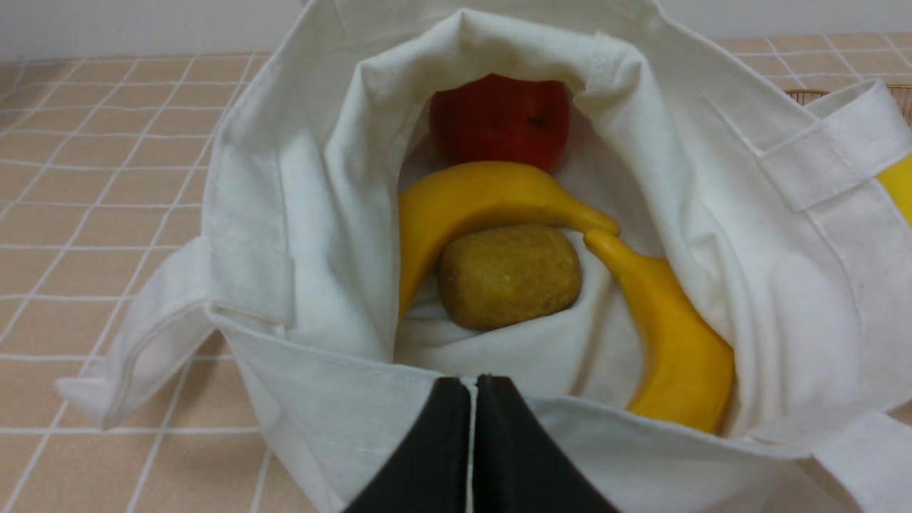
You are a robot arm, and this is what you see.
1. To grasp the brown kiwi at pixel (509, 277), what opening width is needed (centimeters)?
4.6
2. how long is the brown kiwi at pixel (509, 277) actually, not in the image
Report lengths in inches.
2.7
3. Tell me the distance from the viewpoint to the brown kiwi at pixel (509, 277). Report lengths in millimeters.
291
